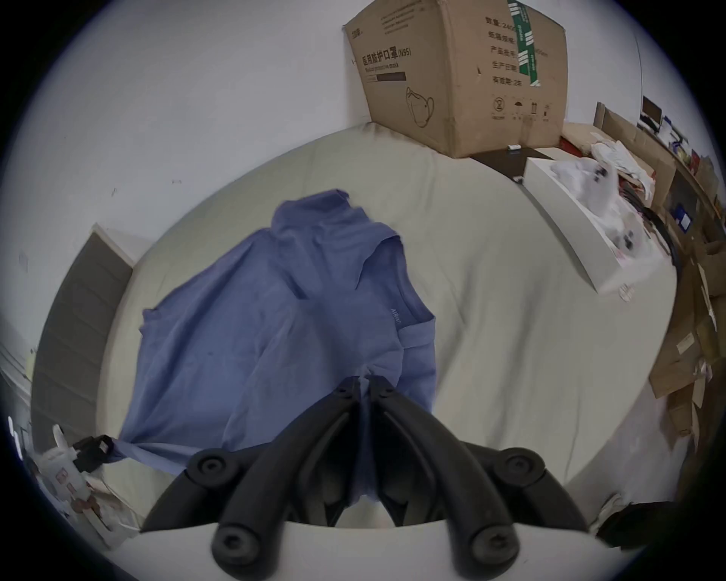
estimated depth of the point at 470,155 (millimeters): 443
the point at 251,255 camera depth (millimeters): 331
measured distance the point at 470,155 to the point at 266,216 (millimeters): 540
